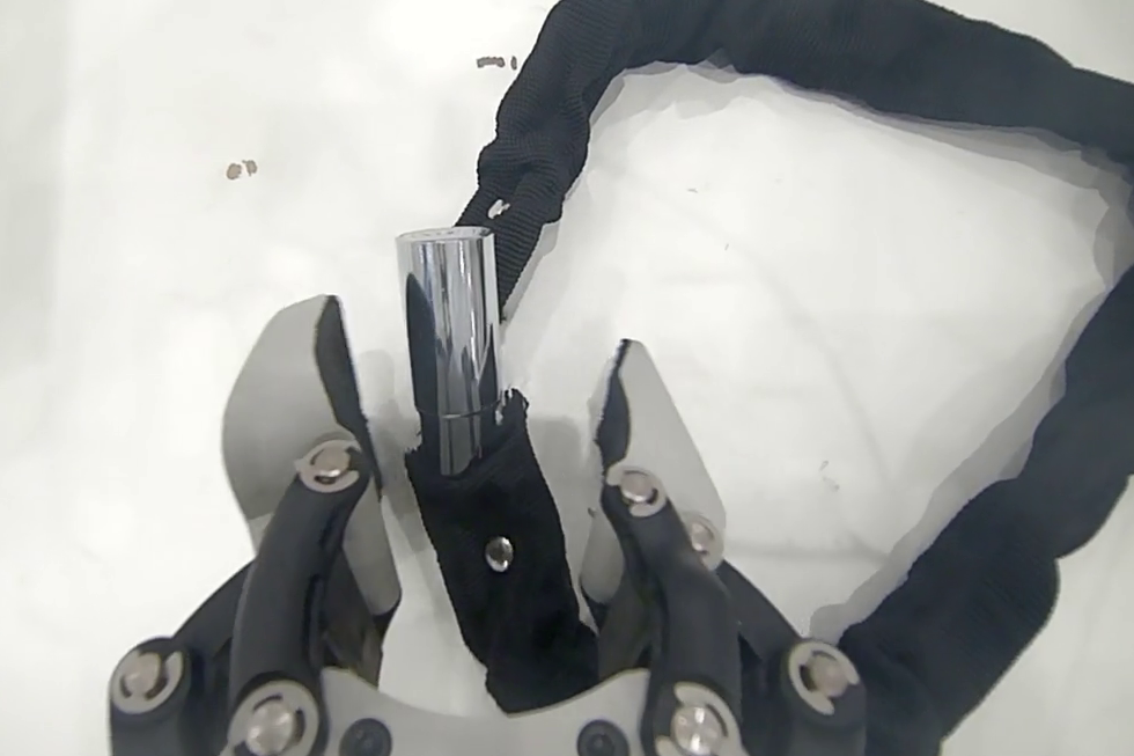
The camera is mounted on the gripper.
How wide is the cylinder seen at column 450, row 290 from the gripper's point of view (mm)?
18 mm
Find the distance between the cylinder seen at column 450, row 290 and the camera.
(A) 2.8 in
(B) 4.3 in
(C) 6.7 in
(B) 4.3 in
